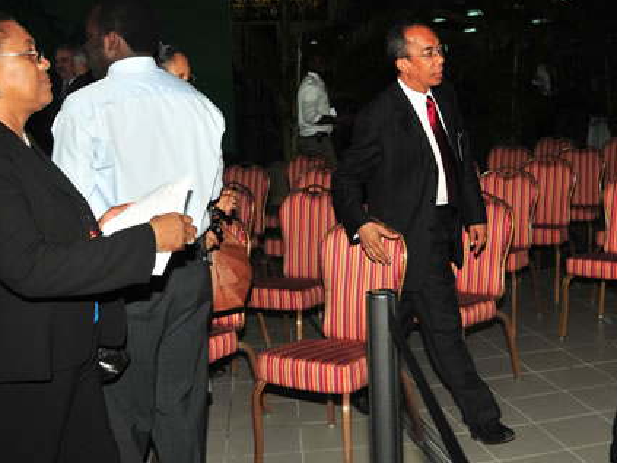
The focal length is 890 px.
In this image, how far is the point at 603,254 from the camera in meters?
5.20

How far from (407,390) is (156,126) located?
1849 mm

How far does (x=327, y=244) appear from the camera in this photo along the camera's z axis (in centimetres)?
373

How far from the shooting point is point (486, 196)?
15.2 ft

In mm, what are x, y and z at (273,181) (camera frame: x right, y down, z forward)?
(-392, -573, 10350)

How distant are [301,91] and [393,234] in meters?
6.13

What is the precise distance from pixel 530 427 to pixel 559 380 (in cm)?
68

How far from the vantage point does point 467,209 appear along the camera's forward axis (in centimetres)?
370

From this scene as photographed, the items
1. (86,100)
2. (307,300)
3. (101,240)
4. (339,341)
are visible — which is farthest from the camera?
(307,300)

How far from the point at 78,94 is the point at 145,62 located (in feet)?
0.72

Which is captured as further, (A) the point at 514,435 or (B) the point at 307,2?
(B) the point at 307,2

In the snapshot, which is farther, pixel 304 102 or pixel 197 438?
pixel 304 102

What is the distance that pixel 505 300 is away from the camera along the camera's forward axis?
6.33 m

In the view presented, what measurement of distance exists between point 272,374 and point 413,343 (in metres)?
2.07

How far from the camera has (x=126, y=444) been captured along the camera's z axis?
2774 mm

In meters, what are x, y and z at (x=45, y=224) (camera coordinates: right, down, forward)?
(-0.56, -0.02, 2.01)

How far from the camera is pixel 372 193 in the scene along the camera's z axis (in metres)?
3.62

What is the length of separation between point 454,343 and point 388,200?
2.16 ft

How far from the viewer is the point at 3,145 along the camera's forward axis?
197cm

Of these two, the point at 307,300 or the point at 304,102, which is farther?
the point at 304,102

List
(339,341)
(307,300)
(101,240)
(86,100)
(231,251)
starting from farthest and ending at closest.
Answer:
1. (307,300)
2. (339,341)
3. (231,251)
4. (86,100)
5. (101,240)

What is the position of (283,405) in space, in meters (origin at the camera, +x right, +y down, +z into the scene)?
(-0.12, 0.87, 4.48)

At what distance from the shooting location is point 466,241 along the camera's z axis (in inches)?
176
